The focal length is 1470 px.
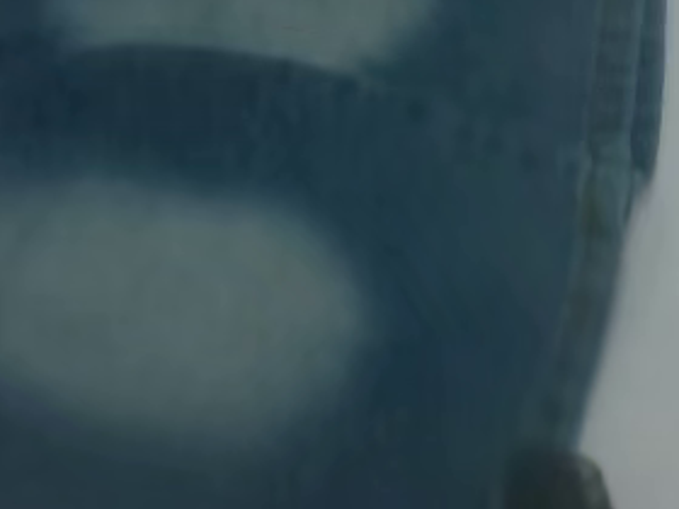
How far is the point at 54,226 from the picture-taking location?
536 millimetres

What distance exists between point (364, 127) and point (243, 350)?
0.320ft

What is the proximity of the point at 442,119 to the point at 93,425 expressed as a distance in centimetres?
16.9

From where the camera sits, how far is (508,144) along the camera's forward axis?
1.787 feet

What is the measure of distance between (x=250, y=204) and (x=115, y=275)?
0.05 m

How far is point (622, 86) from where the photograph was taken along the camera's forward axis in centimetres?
56.8

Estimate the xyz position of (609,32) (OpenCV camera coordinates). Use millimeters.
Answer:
(109, -89, 587)

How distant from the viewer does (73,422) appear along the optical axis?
1.619 ft

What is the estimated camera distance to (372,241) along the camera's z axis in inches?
20.60

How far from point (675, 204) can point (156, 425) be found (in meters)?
0.21

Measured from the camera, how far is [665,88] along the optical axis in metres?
0.58

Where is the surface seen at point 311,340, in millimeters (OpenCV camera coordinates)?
(-9, 29, 503)

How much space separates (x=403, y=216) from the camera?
0.53 meters

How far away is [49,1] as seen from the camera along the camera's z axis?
2.014ft

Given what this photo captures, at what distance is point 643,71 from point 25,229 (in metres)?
0.24

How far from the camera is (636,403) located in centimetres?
50.5

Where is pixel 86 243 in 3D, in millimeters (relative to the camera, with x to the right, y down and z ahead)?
(-90, -4, 532)

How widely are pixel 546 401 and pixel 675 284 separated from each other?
0.252 ft
